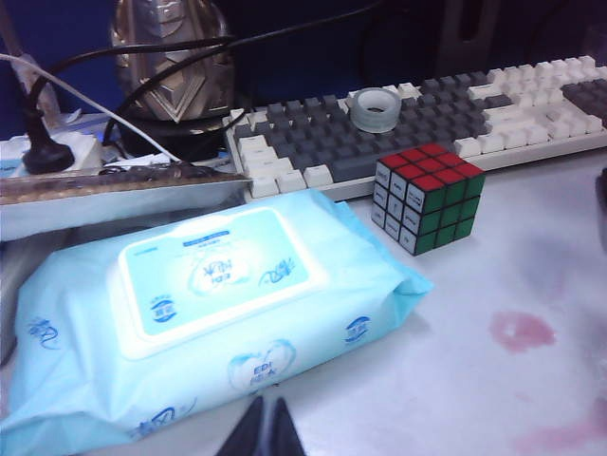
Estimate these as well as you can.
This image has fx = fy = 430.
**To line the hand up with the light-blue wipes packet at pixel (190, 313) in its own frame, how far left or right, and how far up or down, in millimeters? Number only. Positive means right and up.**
[-51, -59]

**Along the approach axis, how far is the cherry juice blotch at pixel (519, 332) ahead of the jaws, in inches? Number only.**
5.4

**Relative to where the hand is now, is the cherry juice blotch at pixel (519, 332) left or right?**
right

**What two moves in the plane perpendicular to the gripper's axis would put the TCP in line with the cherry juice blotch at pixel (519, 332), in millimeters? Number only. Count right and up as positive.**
[134, -103]

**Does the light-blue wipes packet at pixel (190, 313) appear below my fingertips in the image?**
no

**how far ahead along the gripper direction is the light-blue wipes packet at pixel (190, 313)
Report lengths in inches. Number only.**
3.9

